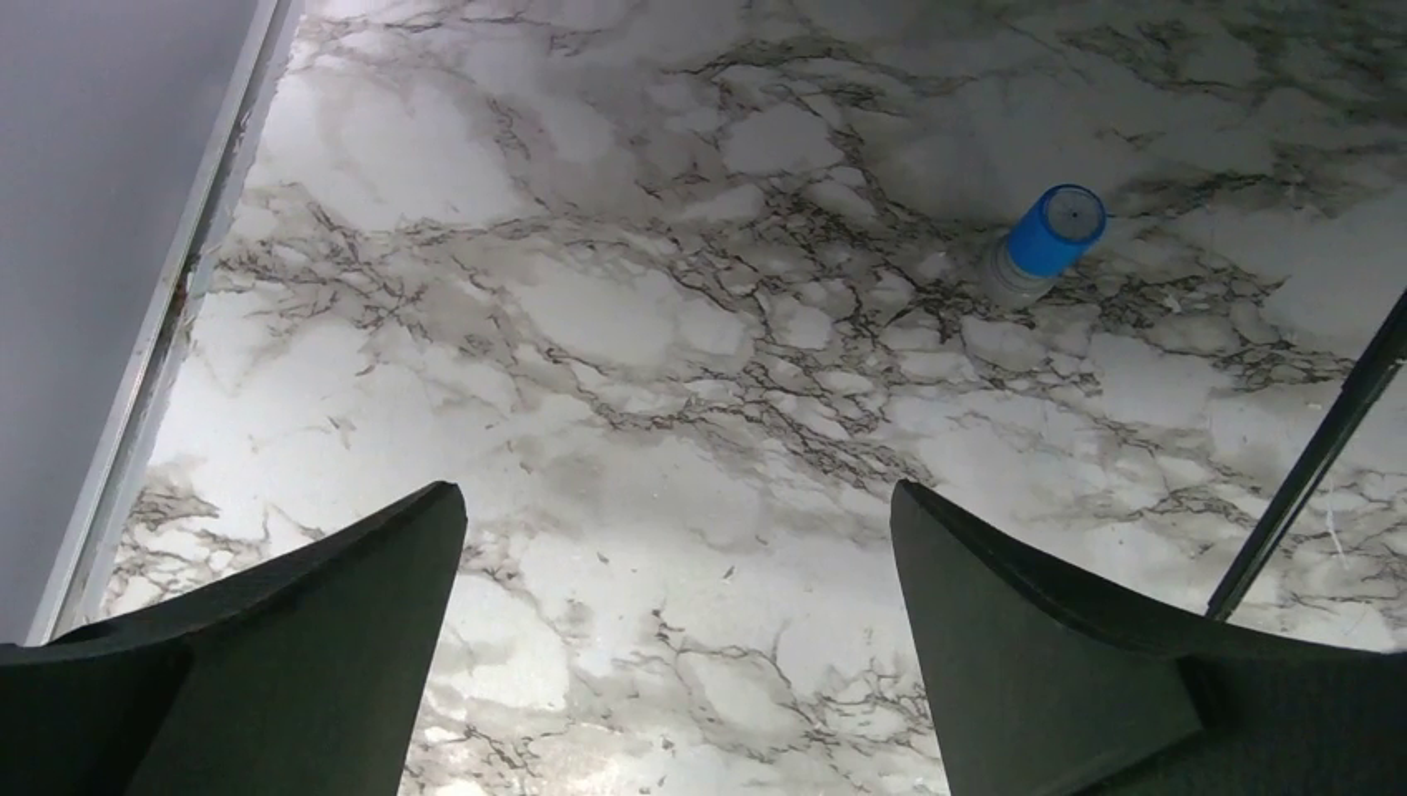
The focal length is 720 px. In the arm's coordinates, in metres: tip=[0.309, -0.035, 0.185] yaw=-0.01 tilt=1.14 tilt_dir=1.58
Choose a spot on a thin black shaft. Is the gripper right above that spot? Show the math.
Thin black shaft: pixel (1273, 526)
Spot straight below the gripper: (699, 552)
Gap right in the image ~ 0.179 m
Gap up in the image ~ 0.001 m
Image right, in the arm's axes = (cos(yaw), sin(yaw)) = (cos(-0.01), sin(-0.01)) = (1.000, -0.010)
Image up, in the arm's axes = (-sin(yaw), cos(yaw)) = (0.010, 1.000)
Move = gap right * image right + gap up * image up = 0.179 * (1.000, -0.010) + 0.001 * (0.010, 1.000) = (0.179, -0.001) m
Target = tip + move = (0.309, -0.035) + (0.179, -0.001) = (0.488, -0.036) m
Distance to move = sqrt(0.179**2 + (-0.001)**2) = 0.179 m
Lined up (within 0.02 m)? 0.179 >= 0.02, so no
